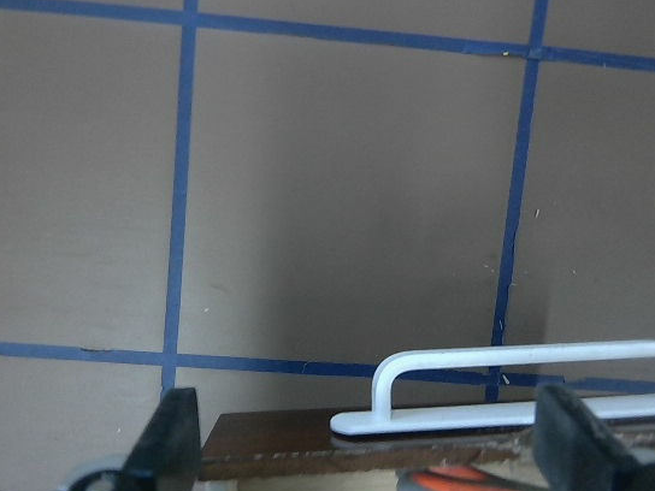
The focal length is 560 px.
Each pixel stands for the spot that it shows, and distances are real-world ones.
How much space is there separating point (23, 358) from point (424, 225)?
11.97 inches

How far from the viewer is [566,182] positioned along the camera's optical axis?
41.2 centimetres

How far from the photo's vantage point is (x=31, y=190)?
1.289 ft

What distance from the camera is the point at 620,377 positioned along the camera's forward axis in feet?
1.398

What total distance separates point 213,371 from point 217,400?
22 mm

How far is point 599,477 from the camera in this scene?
107mm

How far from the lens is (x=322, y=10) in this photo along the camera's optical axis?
1.291 feet

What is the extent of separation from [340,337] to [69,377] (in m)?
0.198

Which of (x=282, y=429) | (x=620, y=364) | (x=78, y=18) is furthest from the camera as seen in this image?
(x=620, y=364)

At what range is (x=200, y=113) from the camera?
0.395 meters

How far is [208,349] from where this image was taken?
0.408m

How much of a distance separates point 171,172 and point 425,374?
23.6 centimetres

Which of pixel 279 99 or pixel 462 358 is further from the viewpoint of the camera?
pixel 279 99

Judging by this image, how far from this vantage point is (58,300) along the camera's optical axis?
400 millimetres

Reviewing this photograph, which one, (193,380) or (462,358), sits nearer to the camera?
(462,358)

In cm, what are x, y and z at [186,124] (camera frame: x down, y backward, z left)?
(-8.5, -39.5, 9.9)

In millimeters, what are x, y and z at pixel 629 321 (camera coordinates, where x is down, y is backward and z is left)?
(58, -423, -227)

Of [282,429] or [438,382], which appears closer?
[282,429]

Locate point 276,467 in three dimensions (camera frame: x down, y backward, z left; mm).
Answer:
(93, -234, 21)

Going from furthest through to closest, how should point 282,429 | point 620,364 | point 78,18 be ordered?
point 620,364 → point 78,18 → point 282,429

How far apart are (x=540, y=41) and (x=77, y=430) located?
1.430ft

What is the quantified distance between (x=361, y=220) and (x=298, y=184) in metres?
0.053

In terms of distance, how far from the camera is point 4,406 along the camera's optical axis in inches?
15.89
